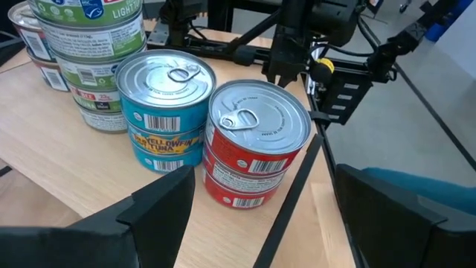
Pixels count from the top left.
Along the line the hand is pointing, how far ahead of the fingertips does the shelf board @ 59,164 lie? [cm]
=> Roughly 12.5 centimetres.
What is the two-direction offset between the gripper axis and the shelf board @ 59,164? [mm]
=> You'd move 197 millimetres to the left and 56 millimetres down.
